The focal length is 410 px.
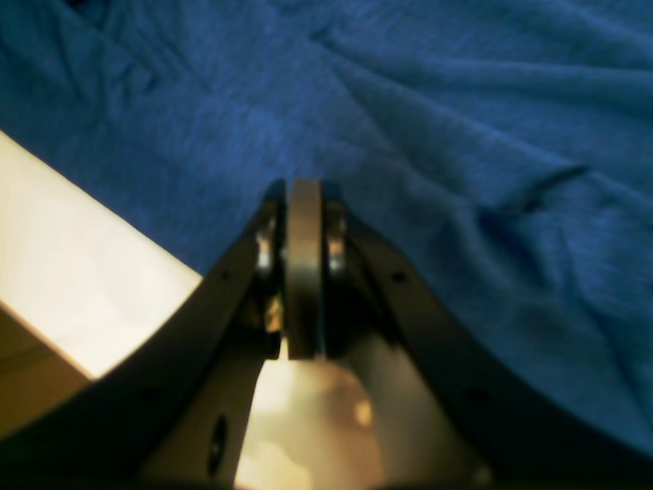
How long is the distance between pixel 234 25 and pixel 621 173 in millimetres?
175

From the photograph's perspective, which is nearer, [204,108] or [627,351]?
[627,351]

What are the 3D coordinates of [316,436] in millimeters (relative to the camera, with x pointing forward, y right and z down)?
(191, -5, 89)

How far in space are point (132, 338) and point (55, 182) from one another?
0.103 metres

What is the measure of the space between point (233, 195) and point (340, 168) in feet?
0.180

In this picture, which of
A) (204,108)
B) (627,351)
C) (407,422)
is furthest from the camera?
(204,108)

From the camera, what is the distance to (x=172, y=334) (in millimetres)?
68

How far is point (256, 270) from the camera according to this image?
0.288 feet

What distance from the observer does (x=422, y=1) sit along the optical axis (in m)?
0.172

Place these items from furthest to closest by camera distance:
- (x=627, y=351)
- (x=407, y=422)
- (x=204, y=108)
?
(x=204, y=108), (x=627, y=351), (x=407, y=422)

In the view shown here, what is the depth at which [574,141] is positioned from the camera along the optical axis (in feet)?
0.514

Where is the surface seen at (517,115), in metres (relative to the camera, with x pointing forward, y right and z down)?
(0.162, 0.074, -0.050)

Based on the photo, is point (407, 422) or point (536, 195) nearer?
point (407, 422)

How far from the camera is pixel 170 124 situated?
0.207 m

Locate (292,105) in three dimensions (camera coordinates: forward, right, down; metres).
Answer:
(0.187, -0.016, -0.064)

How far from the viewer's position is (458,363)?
64 millimetres

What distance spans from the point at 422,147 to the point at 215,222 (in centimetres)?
10.4

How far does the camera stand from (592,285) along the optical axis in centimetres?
15.3

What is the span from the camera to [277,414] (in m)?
0.196

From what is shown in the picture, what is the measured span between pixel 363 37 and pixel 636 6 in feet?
0.327

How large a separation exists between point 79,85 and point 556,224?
0.248 m

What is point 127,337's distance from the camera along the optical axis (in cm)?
22.3
